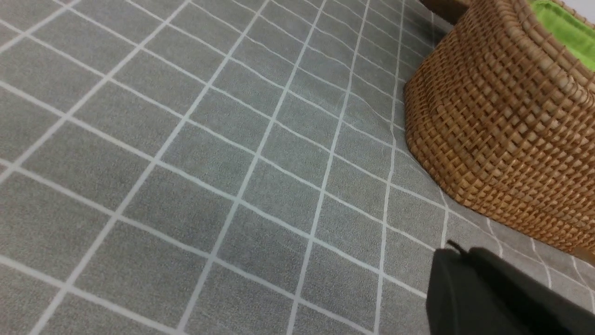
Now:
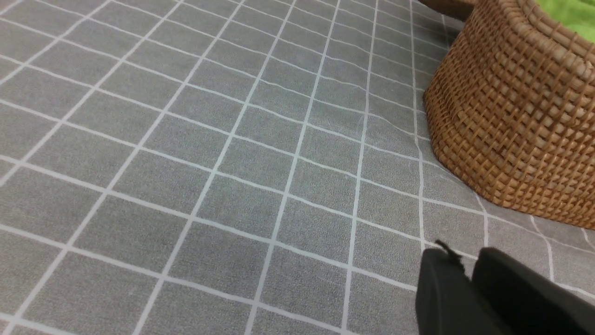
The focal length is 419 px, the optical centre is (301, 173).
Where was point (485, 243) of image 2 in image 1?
[443, 236]
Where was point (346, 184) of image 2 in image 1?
[318, 156]
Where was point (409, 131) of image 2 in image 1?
[386, 118]
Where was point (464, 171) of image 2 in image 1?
[433, 165]
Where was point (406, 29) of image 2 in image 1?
[397, 19]
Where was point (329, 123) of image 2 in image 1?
[310, 94]
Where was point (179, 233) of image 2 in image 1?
[140, 174]
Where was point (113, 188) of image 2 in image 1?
[74, 114]
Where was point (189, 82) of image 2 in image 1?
[171, 22]
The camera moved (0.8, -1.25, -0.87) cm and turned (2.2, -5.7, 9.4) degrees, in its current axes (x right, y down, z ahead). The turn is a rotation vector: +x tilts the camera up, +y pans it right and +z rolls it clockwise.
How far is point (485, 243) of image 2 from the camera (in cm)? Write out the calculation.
Same point in image 1: (443, 236)
Lens distortion: small
Without the rotation = (443, 236) rotated by (-2.2, 5.7, -9.4) degrees = (502, 227)
Shift in x = 502 - 485 = 17 px
Pixels from centre = 502 - 301 = 201 px
Depth = (focal length * move right - pixels from centre * move ahead) / shift = (419 * 0.8 - 201 * (-0.87)) / 17 = (335.2 - (-174.87)) / 17 = 510.07 / 17 = 30.0 cm
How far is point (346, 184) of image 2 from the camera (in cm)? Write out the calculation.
Same point in image 1: (318, 156)
Lens distortion: small
Without the rotation = (318, 156) rotated by (-2.2, 5.7, -9.4) degrees = (358, 166)
Shift in y = 166 - 184 = -18 px
Pixels from centre = 166 - 173 = -7 px
Depth = (focal length * move down - pixels from centre * move ahead) / shift = (419 * (-1.25) - (-7) * (-0.87)) / (-18) = (-523.75 - 6.09) / (-18) = -529.84 / (-18) = 29.4 cm
